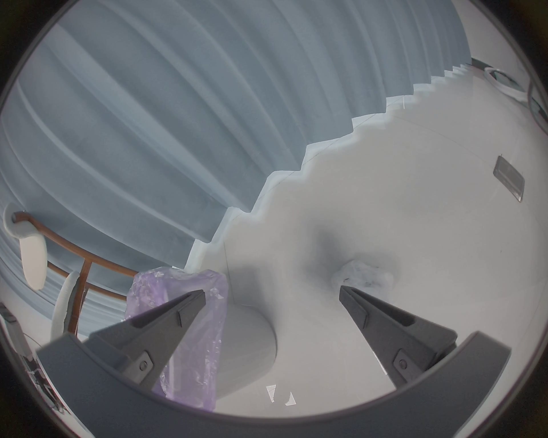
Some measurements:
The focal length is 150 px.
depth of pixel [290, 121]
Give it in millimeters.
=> 395mm.
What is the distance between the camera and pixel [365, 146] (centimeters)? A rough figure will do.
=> 40cm.
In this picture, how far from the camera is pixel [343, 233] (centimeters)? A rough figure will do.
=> 32cm.
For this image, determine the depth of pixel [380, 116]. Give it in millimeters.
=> 418mm.
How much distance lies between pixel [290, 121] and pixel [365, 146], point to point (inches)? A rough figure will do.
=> 10in.
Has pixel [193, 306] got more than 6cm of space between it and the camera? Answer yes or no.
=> Yes.
